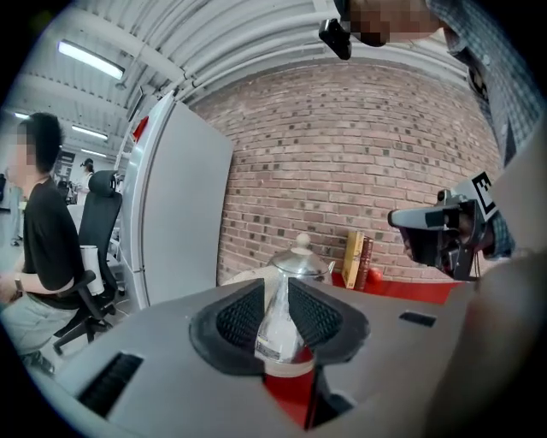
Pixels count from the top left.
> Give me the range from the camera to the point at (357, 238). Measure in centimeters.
About 45.6 centimeters.
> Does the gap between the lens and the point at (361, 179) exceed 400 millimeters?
Yes.
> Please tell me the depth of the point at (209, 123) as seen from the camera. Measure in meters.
About 1.108 meters.
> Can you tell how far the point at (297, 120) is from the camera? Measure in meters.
About 0.747 meters.
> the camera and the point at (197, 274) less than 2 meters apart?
Yes.
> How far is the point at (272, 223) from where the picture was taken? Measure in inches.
About 30.6 inches.
